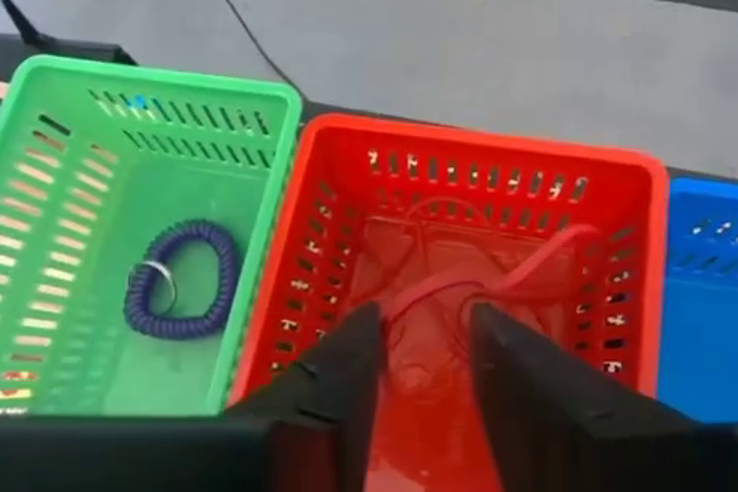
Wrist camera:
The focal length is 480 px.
> Which way is the red basket at [474, 250], left or right of the gripper jaws?
right
> Along the approach direction, how far must the gripper still advance to reach the red basket at [474, 250]?
91 mm
